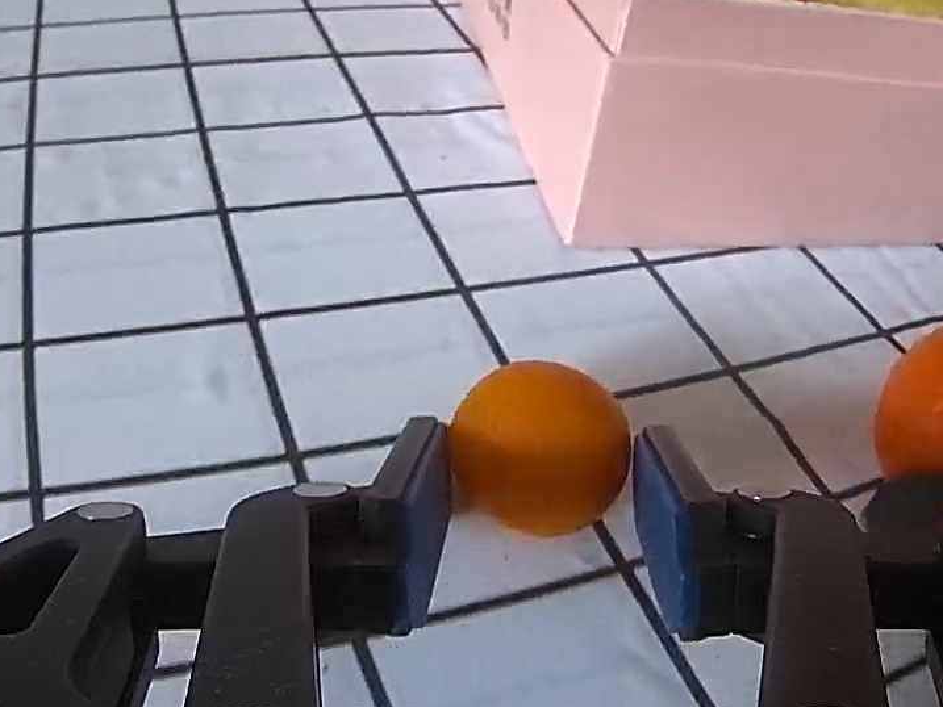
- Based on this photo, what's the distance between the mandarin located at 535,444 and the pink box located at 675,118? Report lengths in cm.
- 10.2 centimetres
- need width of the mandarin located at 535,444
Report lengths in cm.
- 2.8 centimetres
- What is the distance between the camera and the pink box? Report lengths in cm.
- 22.0 centimetres
